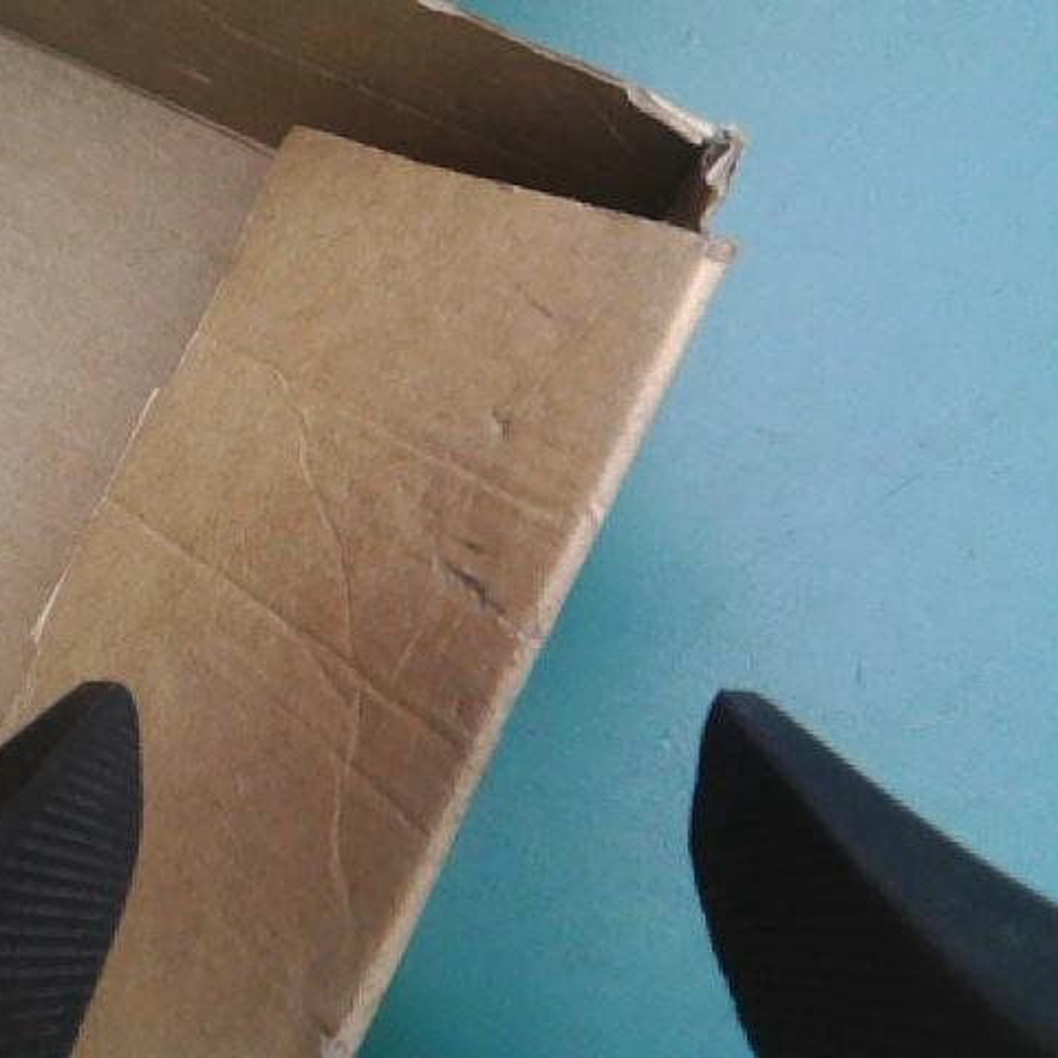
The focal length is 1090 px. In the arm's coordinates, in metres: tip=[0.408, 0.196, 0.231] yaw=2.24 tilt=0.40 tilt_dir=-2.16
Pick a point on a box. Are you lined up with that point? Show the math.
Box: at (415, 236)
Where the gripper would land: (449, 697)
Offset right in the picture ≈ -0.010 m
Offset up in the picture ≈ 0.077 m
Picture right, in the arm's axes = (cos(yaw), sin(yaw)) = (cos(2.24), sin(2.24)) = (-0.620, 0.784)
Picture up, in the arm's axes = (-sin(yaw), cos(yaw)) = (-0.784, -0.620)
Move = offset right × picture right + offset up × picture up = -0.010 × (-0.620, 0.784) + 0.077 × (-0.784, -0.620) = (-0.054, -0.056) m
New position = tip + move = (0.408, 0.196) + (-0.054, -0.056) = (0.354, 0.140) m
Distance to move = √((-0.054)² + (-0.056)²) = 0.078 m
Lined up (within 0.02 m)? 0.078 ≥ 0.02, so no
